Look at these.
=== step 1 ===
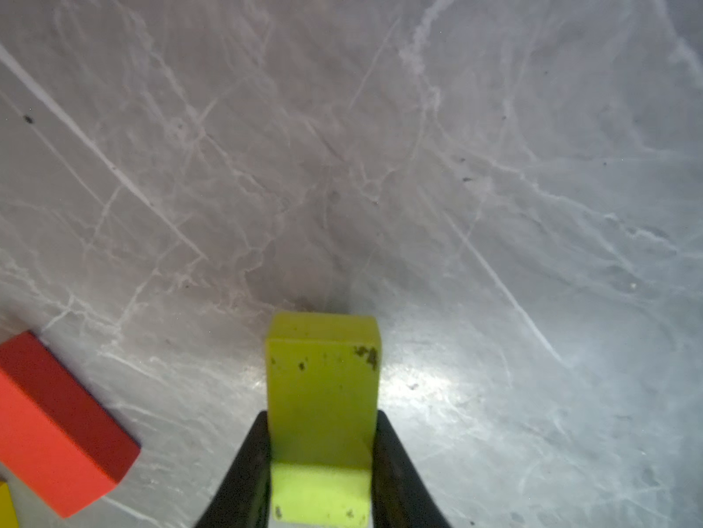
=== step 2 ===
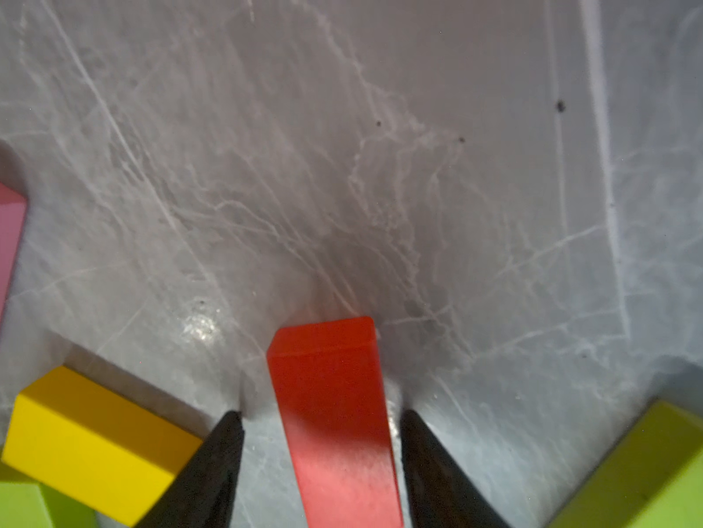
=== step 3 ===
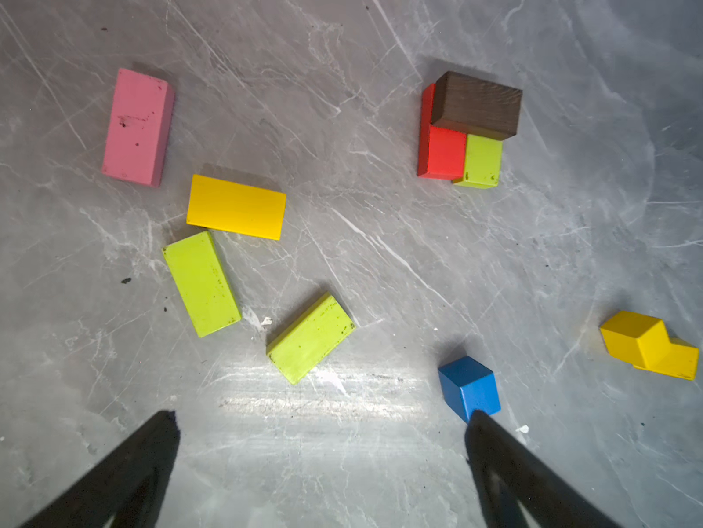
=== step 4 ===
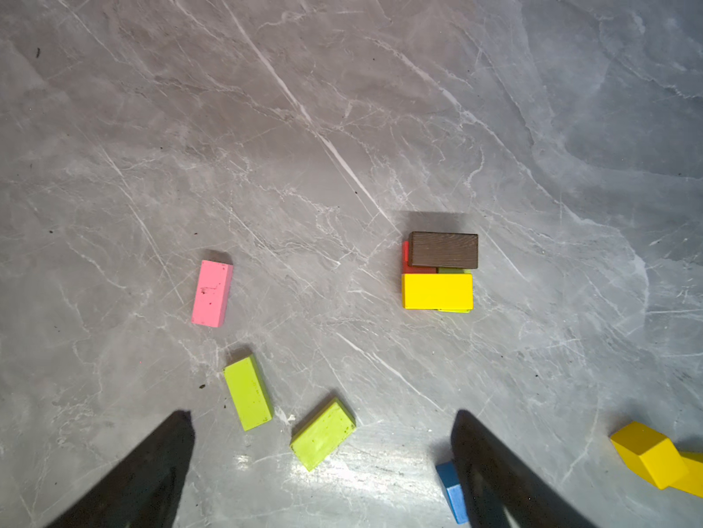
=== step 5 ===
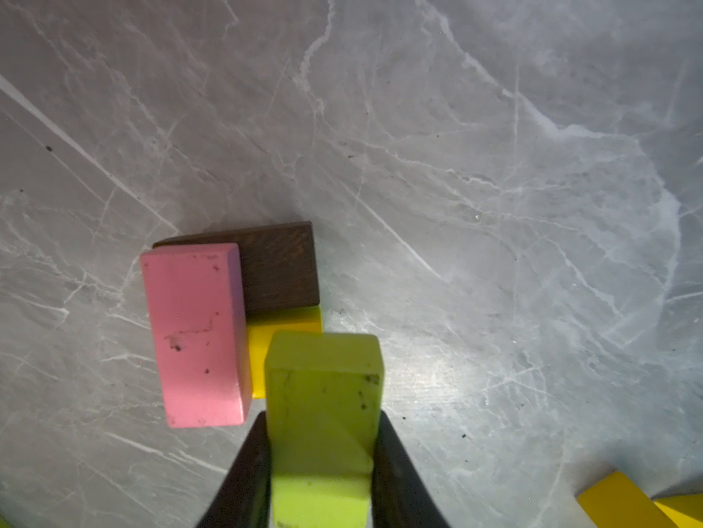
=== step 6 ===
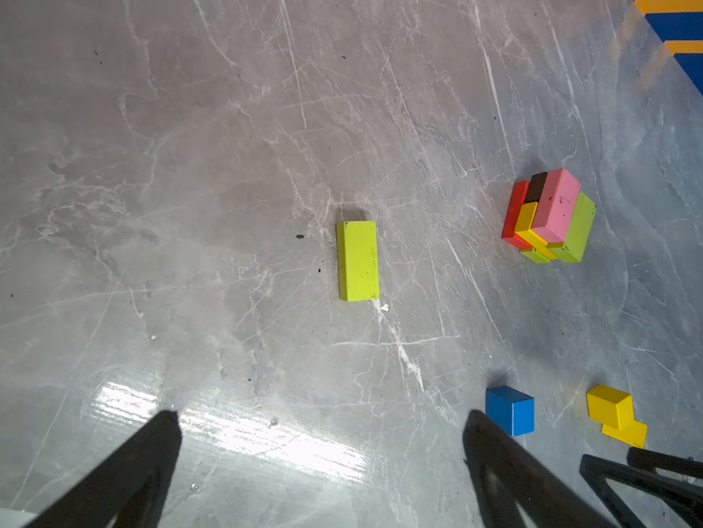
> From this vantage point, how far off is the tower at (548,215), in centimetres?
approx. 29.4 centimeters
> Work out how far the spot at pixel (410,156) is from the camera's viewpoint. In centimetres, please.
approx. 28.1 centimeters
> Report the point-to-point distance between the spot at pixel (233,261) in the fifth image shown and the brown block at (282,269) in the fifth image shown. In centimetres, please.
approx. 1.9 centimeters
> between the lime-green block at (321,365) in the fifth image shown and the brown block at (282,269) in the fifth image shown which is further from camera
the brown block
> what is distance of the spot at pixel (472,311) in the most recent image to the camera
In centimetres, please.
approx. 31.4 centimeters
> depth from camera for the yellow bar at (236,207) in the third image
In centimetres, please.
approx. 18.6 centimeters
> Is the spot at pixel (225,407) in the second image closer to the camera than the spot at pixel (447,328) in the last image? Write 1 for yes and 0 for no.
1
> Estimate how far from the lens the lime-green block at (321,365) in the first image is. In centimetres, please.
approx. 7.6 centimeters
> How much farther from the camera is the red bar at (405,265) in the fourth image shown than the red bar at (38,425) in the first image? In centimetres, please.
20.8 centimeters
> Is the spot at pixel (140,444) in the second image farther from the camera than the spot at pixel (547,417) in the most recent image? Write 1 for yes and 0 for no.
0
